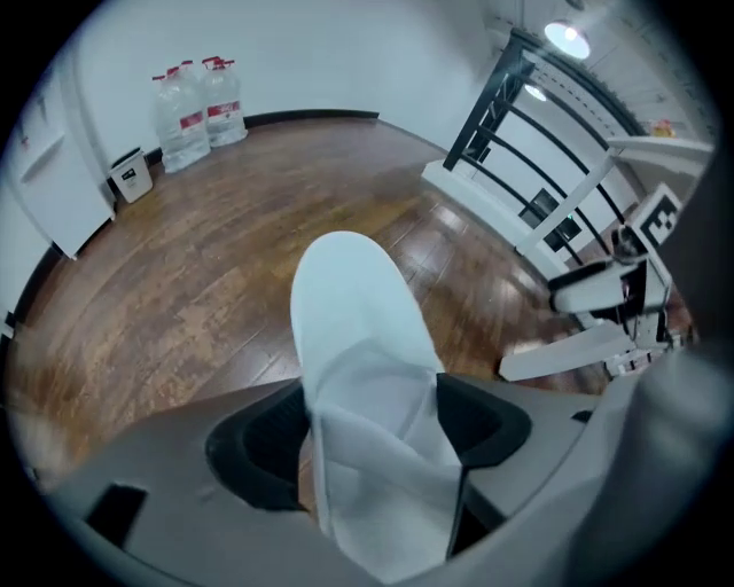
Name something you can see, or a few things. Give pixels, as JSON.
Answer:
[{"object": "black metal railing", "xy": [476, 114]}]

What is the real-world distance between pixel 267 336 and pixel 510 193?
1320mm

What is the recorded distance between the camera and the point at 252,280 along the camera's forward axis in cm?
35.6

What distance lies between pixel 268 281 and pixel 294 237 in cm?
15.1

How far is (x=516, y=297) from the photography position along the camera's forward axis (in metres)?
0.602

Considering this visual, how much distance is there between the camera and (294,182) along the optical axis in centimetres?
57.8

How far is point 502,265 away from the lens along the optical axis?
27.23 inches

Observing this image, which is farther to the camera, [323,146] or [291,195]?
[323,146]

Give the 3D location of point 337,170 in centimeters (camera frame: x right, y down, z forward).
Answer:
(-15.2, -57.2, 70.6)

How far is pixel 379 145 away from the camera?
3.615 feet

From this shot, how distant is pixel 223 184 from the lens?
491 millimetres

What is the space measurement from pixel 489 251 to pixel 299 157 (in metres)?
1.032

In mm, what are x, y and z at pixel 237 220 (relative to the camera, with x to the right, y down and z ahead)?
(-398, -215, 426)

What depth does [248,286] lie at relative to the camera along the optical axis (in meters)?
0.347

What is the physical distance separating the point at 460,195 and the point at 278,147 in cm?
109.3

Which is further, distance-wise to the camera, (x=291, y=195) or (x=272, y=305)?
(x=291, y=195)

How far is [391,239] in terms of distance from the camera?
1.795ft

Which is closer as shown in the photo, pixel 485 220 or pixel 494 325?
pixel 494 325
